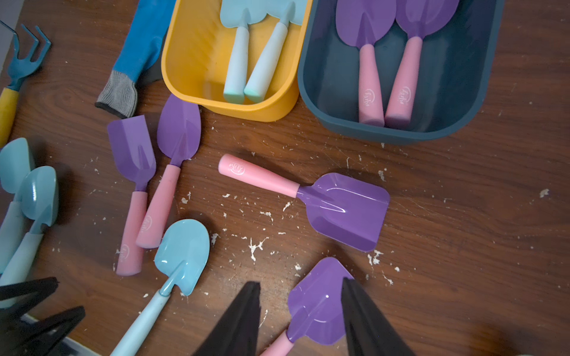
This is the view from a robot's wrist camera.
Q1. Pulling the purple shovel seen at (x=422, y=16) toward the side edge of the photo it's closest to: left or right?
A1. Right.

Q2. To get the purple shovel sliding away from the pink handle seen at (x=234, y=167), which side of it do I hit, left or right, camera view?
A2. Left.

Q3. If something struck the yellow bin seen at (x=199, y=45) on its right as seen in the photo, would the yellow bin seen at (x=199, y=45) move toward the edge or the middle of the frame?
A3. The edge.

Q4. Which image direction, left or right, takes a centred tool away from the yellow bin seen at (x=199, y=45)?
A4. Right.

